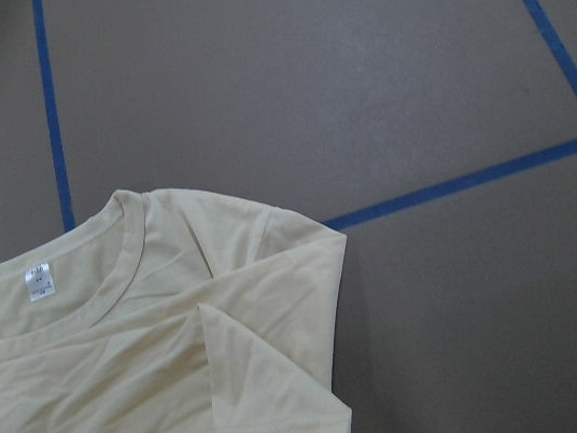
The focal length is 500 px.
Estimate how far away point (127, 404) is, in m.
0.342
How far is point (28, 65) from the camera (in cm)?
45.9
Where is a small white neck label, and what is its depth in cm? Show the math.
Location: (39, 279)
Endpoints: (34, 267), (44, 297)
Size in pixels = √((44 − 34)² + (297 − 267)²) = 32 px
Physical size ≈ 2.6 cm
Distance = focal length × physical size / size in pixels = 500 × 2.6 / 32 = 40.6 cm
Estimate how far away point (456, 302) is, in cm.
32.7
